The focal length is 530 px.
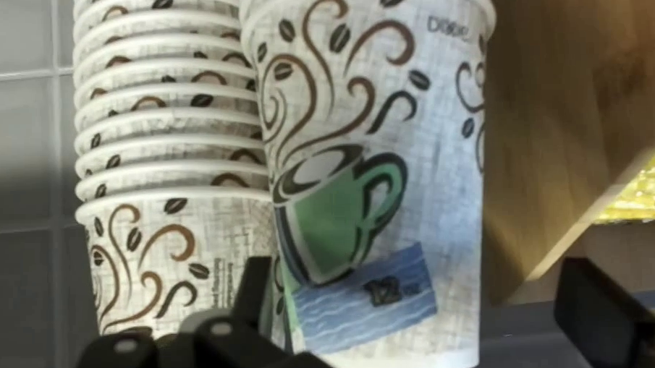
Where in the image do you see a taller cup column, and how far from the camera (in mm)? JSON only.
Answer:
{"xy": [165, 123], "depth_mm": 180}

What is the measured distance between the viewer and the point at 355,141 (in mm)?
148

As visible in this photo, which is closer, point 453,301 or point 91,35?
point 453,301

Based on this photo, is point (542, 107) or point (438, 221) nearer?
point (438, 221)

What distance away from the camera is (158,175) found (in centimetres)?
17.4

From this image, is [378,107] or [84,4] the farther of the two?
[84,4]

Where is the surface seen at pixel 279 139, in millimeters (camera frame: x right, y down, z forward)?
(-14, -13, 160)

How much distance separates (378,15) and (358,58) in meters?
0.013

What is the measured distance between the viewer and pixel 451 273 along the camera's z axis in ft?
0.481

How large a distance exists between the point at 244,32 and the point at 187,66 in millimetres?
27

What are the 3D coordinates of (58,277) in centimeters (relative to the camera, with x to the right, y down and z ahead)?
(-17.1, 6.0, 33.2)

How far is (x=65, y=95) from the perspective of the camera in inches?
13.90

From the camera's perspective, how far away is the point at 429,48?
0.151 meters

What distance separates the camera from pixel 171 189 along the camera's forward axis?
171 mm

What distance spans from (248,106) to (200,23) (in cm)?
3.4

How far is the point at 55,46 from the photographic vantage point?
0.360m

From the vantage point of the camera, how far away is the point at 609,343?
0.132m

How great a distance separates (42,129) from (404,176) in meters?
0.294
